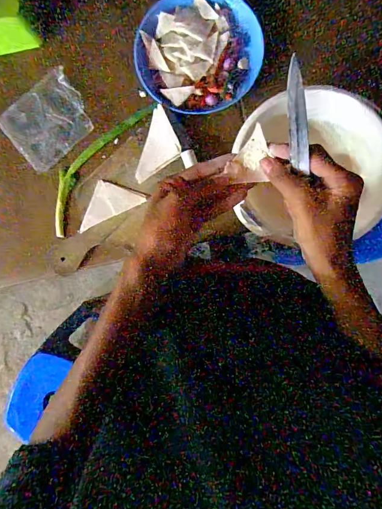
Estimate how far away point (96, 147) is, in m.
0.621
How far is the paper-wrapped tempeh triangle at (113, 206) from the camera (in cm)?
63.0
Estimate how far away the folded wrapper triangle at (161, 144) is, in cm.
60.6
